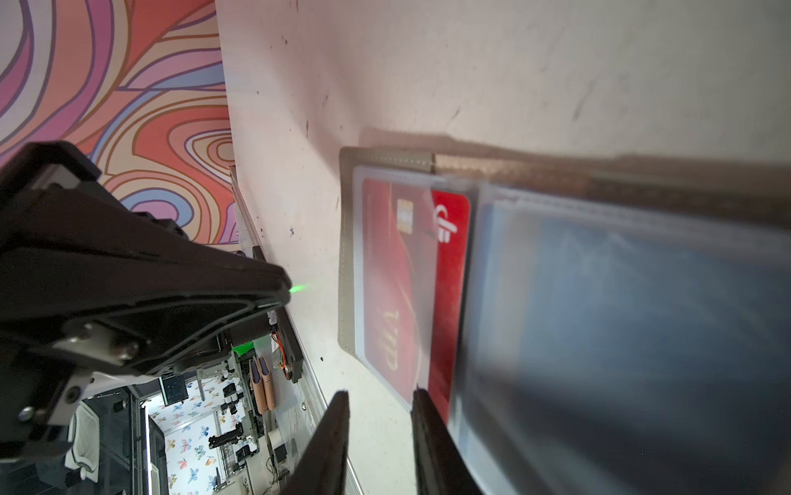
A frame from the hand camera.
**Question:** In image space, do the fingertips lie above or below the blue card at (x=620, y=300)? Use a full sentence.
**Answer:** In the camera image, the fingertips are below the blue card at (x=620, y=300).

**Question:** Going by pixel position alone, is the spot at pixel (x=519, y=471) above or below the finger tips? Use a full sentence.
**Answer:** The spot at pixel (x=519, y=471) appears below the finger tips in the photo.

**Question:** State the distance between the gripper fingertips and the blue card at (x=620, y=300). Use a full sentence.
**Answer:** The separation between the fingertips and the blue card at (x=620, y=300) measures 74 mm.

